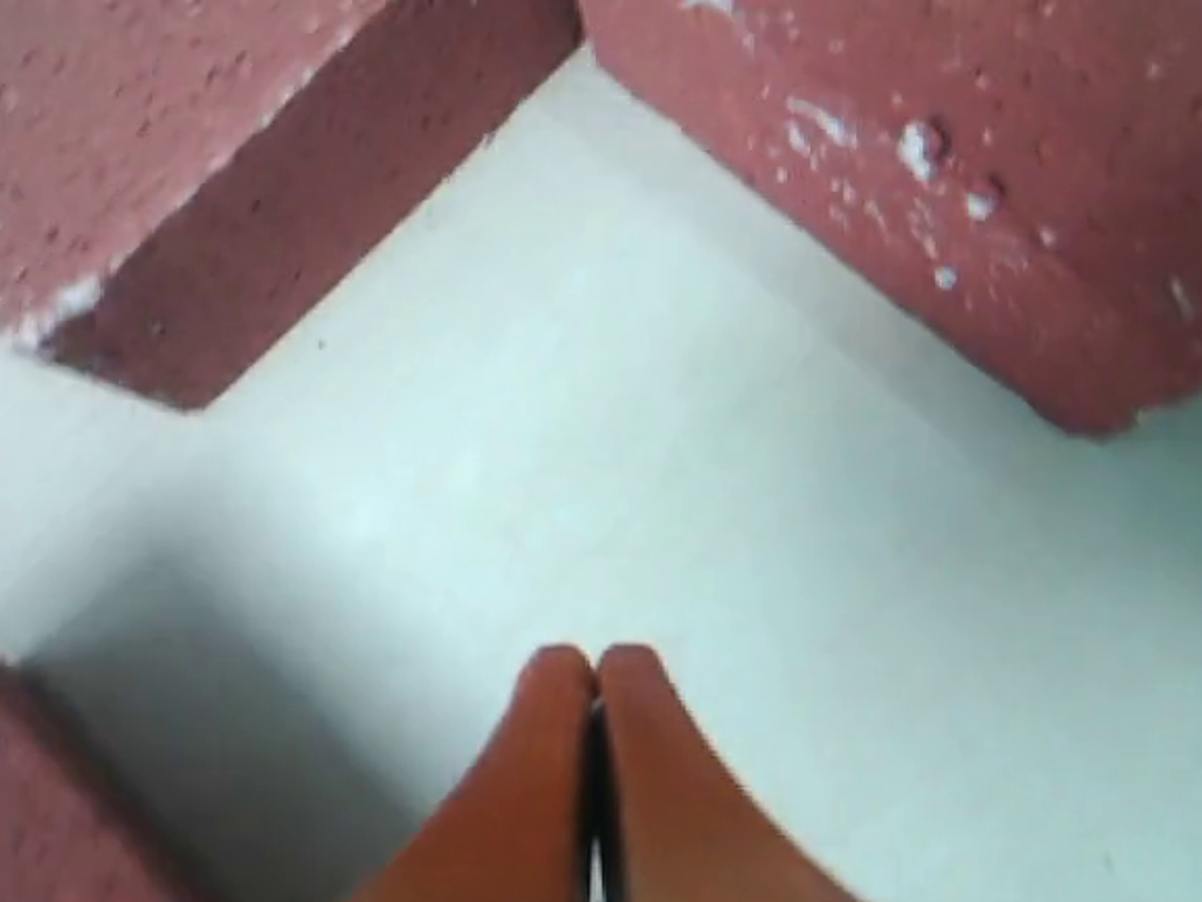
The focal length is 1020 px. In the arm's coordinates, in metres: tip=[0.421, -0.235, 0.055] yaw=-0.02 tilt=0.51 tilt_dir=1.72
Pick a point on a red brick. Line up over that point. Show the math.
Red brick: at (46, 900)
Spot straight below the gripper: (623, 683)
Gap right in the image: about -0.076 m
Gap up in the image: about -0.027 m
Image right, in the arm's axes = (cos(yaw), sin(yaw)) = (cos(-0.02), sin(-0.02)) = (1.000, -0.020)
Image up, in the arm's axes = (-sin(yaw), cos(yaw)) = (0.020, 1.000)
Move = gap right * image right + gap up * image up = -0.076 * (1.000, -0.020) + (-0.027) * (0.020, 1.000) = (-0.077, -0.025) m
Goal = tip + move = (0.421, -0.235) + (-0.077, -0.025) = (0.344, -0.260) m
Distance to move = sqrt((-0.077)^2 + (-0.025)^2) = 0.081 m
Lined up already (within 0.02 m)? 0.081 >= 0.02, so no
